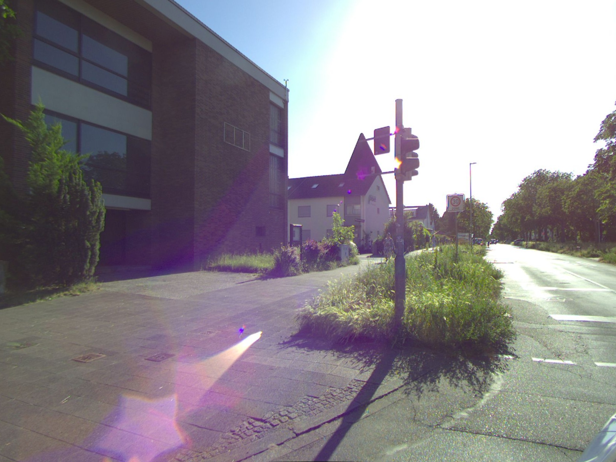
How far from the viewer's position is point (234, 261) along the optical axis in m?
16.7

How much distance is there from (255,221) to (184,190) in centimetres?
472

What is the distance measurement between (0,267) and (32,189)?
1.90 metres

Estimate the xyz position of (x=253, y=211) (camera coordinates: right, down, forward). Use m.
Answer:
(-2.79, -0.99, 19.73)

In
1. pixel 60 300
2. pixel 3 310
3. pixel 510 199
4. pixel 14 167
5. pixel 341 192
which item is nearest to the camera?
pixel 3 310

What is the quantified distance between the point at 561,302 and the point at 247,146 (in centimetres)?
1493

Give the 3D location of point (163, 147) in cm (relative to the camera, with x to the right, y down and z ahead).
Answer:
(-623, -346, 1655)

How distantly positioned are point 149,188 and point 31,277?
681 cm

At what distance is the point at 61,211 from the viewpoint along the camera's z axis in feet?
31.5

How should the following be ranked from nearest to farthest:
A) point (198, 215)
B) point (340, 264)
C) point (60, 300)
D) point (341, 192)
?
1. point (60, 300)
2. point (198, 215)
3. point (340, 264)
4. point (341, 192)

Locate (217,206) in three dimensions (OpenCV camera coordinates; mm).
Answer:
(-4044, -1078, 17135)

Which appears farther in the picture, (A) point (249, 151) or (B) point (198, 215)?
(A) point (249, 151)

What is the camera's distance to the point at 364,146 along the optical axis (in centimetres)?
638

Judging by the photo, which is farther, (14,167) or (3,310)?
(14,167)

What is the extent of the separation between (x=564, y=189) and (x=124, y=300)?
4970 centimetres

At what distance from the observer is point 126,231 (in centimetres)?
1681

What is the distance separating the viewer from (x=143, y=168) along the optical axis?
16148 millimetres

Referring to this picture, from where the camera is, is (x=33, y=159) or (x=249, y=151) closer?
(x=33, y=159)

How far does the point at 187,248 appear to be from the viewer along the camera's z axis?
627 inches

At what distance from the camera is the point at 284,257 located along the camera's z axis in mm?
15127

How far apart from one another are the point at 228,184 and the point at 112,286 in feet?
26.6

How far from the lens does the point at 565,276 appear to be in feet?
45.9

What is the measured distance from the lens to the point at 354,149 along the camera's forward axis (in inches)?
255
